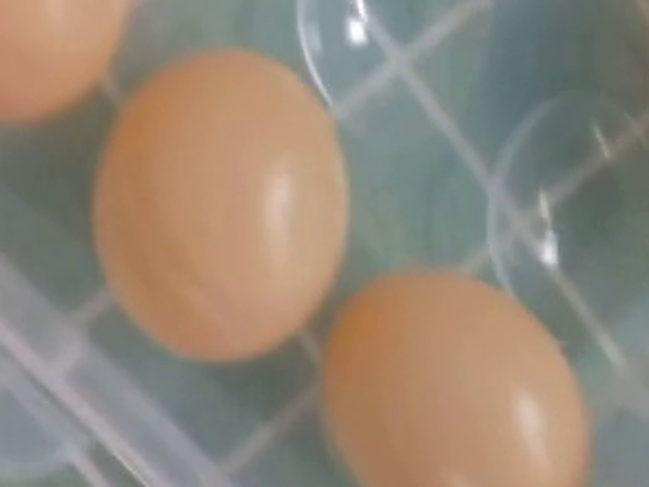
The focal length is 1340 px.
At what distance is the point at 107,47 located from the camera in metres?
0.222

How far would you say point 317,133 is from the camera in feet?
0.743

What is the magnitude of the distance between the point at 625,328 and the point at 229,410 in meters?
0.080

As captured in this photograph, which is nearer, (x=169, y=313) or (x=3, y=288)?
(x=169, y=313)

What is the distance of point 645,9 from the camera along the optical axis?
0.869 ft

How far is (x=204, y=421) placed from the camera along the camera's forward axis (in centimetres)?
25.6

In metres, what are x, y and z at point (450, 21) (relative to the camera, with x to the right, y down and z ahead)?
(0.024, -0.043, 0.260)

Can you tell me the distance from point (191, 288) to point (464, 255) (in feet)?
0.224

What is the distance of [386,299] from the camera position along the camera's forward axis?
234mm

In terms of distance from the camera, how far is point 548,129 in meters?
0.263

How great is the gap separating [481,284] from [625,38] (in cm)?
6.4

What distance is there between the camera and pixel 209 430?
0.257m

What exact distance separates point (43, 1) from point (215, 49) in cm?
4.9

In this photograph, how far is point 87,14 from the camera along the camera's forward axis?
21.6 cm

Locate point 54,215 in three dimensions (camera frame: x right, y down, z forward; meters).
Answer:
(-0.050, -0.005, 0.251)

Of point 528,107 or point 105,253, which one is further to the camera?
point 528,107

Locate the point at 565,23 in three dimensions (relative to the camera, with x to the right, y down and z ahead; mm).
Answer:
(47, -43, 263)

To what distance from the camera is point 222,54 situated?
0.228 metres

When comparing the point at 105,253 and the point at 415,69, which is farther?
the point at 415,69

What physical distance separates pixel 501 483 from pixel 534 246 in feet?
0.192
